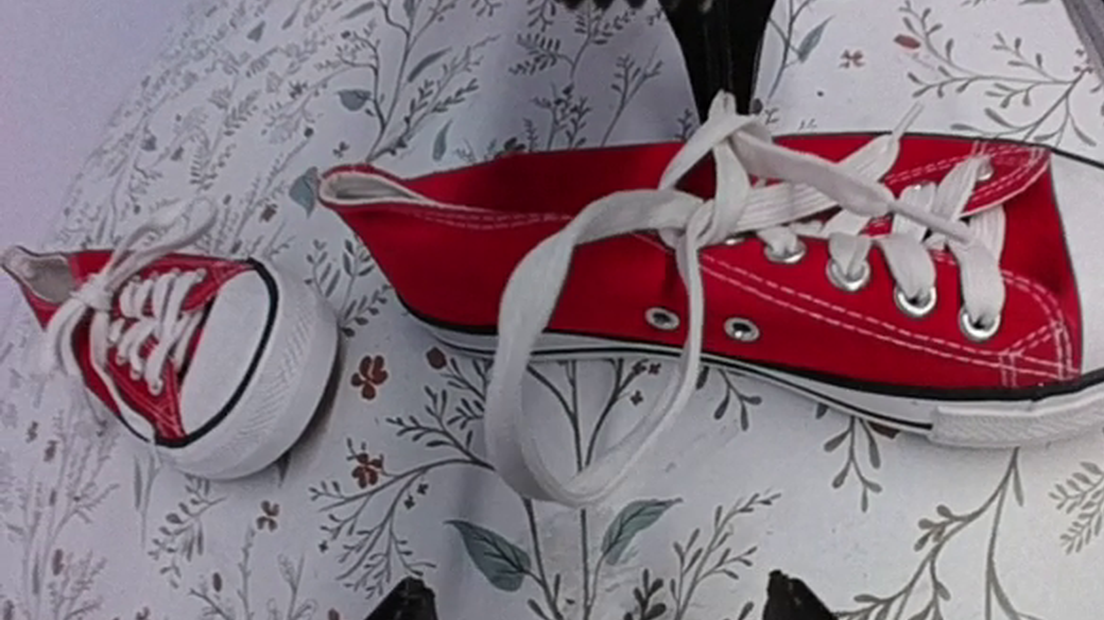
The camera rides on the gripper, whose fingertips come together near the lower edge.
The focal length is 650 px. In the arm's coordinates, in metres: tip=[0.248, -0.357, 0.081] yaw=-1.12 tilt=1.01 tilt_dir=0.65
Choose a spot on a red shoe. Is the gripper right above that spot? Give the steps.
Red shoe: pixel (997, 293)
Where the gripper would land: (688, 617)
Offset right in the image ≈ 0.081 m
Offset up in the image ≈ 0.056 m
Image right, in the arm's axes = (cos(yaw), sin(yaw)) = (cos(-1.12), sin(-1.12)) = (0.436, -0.900)
Image up, in the arm's axes = (-sin(yaw), cos(yaw)) = (0.900, 0.436)
Move = offset right × image right + offset up × image up = 0.081 × (0.436, -0.900) + 0.056 × (0.900, 0.436) = (0.086, -0.048) m
Target = tip + move = (0.248, -0.357) + (0.086, -0.048) = (0.334, -0.405) m
Distance to move = √(0.086² + (-0.048)²) = 0.098 m
Lined up (within 0.02 m)? 0.098 ≥ 0.02, so no
